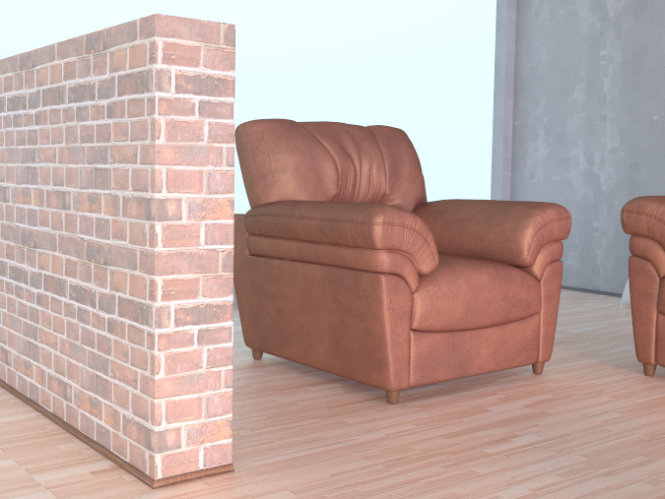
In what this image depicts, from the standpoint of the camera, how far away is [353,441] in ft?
7.71

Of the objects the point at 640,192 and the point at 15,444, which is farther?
the point at 640,192

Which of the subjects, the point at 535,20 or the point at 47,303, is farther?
the point at 535,20

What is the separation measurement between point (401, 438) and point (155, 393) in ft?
2.42

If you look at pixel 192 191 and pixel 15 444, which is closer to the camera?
pixel 192 191

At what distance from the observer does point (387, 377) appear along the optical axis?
8.83 feet

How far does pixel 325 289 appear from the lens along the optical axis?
9.37 ft

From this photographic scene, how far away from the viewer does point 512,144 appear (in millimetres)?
5860

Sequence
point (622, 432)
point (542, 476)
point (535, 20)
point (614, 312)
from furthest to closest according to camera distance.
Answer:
point (535, 20), point (614, 312), point (622, 432), point (542, 476)

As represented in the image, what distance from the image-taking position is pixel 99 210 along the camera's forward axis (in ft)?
7.18

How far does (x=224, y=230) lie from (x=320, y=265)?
2.82 ft

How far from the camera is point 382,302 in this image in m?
2.64

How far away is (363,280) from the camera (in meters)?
2.70

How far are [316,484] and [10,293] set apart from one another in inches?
51.6

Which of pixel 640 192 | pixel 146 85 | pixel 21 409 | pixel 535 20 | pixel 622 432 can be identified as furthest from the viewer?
pixel 535 20

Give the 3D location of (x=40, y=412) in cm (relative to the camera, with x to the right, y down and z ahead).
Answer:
(-85, 48, 258)

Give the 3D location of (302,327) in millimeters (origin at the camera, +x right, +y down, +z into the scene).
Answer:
(-101, 267, 3004)

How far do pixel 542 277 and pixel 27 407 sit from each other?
1.76 m

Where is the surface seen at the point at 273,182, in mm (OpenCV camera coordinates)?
(-214, -243, 3177)

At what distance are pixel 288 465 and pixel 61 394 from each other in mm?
721

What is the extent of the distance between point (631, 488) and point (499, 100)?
4129mm

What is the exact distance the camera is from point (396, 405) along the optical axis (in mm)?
2723

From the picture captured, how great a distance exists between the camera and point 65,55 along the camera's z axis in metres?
2.34
